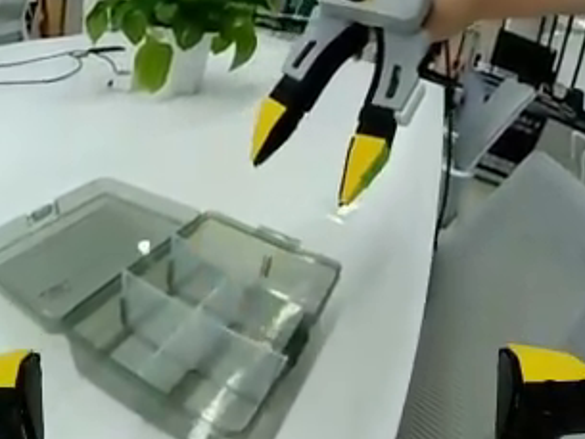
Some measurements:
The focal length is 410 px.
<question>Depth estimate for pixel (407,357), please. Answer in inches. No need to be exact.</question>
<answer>Approx. 11 in</answer>
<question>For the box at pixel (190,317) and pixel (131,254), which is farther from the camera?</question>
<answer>Pixel (131,254)</answer>
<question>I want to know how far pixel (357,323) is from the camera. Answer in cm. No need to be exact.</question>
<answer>Approx. 31 cm</answer>
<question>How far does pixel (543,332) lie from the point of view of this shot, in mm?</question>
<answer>Approx. 227 mm</answer>
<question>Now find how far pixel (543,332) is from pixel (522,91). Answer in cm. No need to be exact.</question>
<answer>Approx. 129 cm</answer>
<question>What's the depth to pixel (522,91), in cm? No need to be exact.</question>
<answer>Approx. 121 cm</answer>
